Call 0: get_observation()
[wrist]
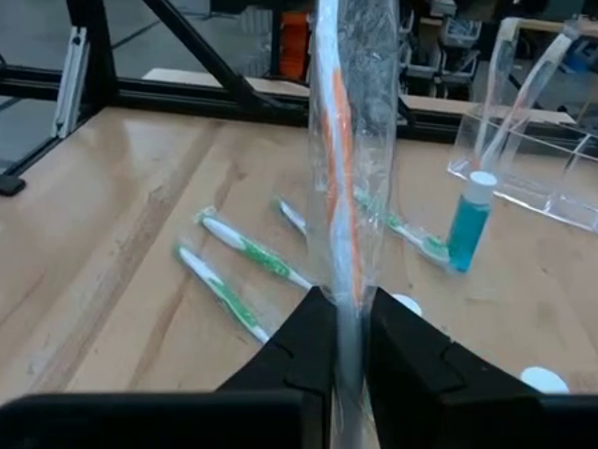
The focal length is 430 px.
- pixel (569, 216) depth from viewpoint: 46.8 cm
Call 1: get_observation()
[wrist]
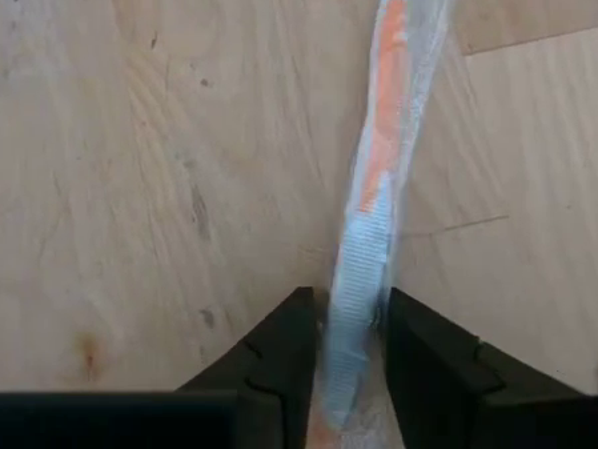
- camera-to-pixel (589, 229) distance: 10.8 cm
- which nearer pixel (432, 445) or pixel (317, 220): pixel (432, 445)
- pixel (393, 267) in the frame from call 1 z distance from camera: 10.6 cm
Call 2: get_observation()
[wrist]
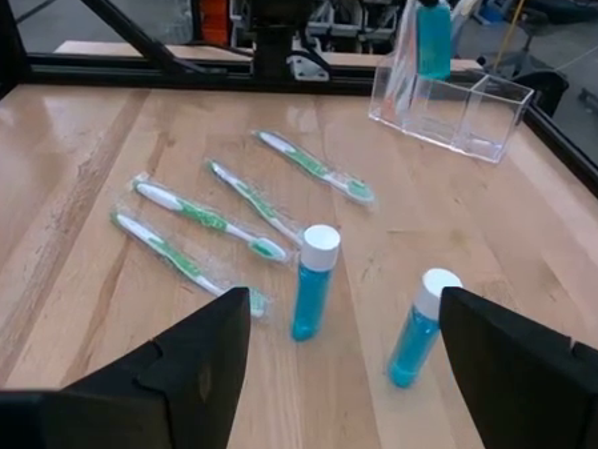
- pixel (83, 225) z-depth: 38.7 cm
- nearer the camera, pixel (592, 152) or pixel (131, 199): pixel (131, 199)
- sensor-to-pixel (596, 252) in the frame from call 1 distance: 10.8 cm
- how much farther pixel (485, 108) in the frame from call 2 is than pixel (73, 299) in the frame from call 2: 17.9 cm
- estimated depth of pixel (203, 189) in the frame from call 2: 43.9 cm
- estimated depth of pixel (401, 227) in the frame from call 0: 43.3 cm
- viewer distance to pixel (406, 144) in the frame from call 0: 59.8 cm
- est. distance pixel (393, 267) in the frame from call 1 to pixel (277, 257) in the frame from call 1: 2.9 cm
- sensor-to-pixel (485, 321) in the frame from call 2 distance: 8.3 cm
